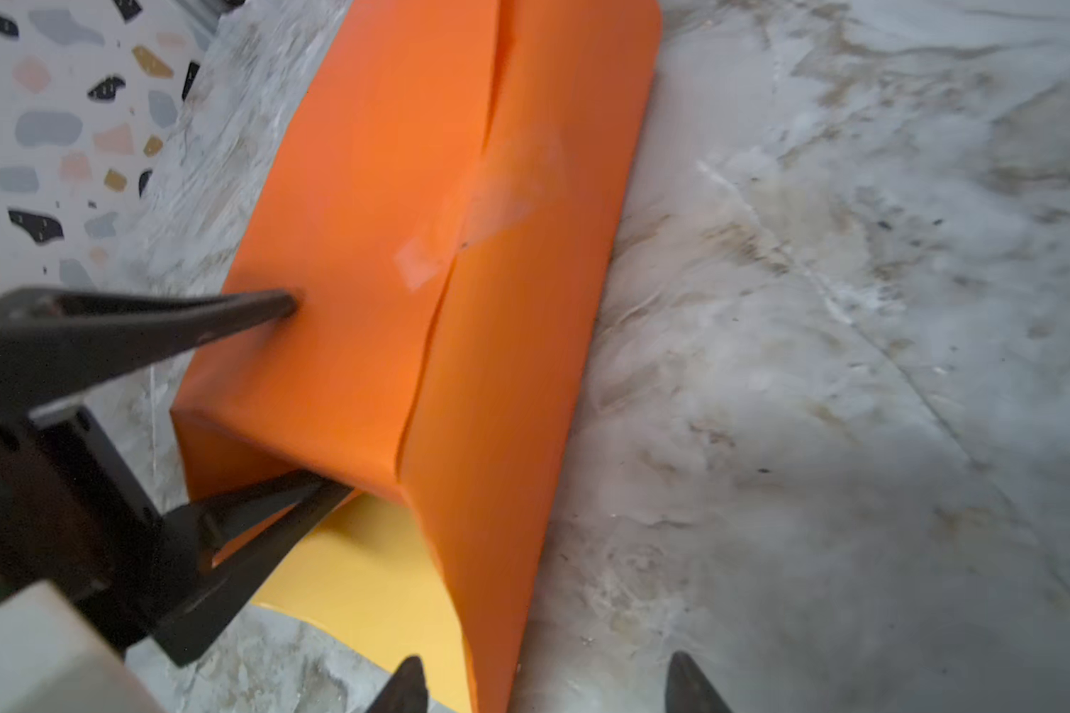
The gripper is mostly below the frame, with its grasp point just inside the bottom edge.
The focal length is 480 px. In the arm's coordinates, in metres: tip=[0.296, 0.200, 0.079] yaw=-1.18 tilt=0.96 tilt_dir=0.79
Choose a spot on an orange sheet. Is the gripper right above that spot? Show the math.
Orange sheet: at (436, 221)
Where the gripper would land: (651, 660)
Error right in the image ≈ -0.028 m
Error up in the image ≈ 0.108 m
Image right, in the arm's axes = (cos(yaw), sin(yaw)) = (cos(-1.18), sin(-1.18)) = (0.381, -0.925)
Image up, in the arm's axes = (-sin(yaw), cos(yaw)) = (0.925, 0.381)
Move = error right × image right + error up × image up = -0.028 × (0.381, -0.925) + 0.108 × (0.925, 0.381) = (0.089, 0.067) m
Target = tip + move = (0.296, 0.200) + (0.089, 0.067) = (0.385, 0.267) m
Distance to move = √(0.089² + 0.067²) = 0.111 m
Lined up (within 0.02 m)? 0.111 ≥ 0.02, so no
